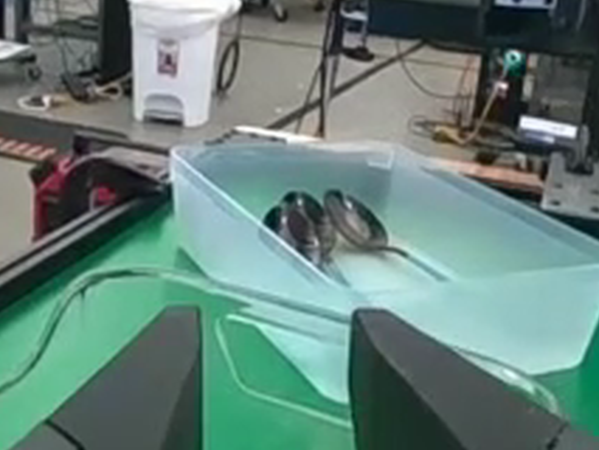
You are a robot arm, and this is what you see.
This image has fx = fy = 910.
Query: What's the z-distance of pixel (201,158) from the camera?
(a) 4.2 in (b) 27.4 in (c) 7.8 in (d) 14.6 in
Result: b
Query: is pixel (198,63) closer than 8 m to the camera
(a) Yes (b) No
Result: a
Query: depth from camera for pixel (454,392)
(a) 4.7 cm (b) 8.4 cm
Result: b
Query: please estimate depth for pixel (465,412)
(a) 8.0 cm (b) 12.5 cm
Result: a
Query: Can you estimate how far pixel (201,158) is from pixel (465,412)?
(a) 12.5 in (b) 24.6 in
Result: b
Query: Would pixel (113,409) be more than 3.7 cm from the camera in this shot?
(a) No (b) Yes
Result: b
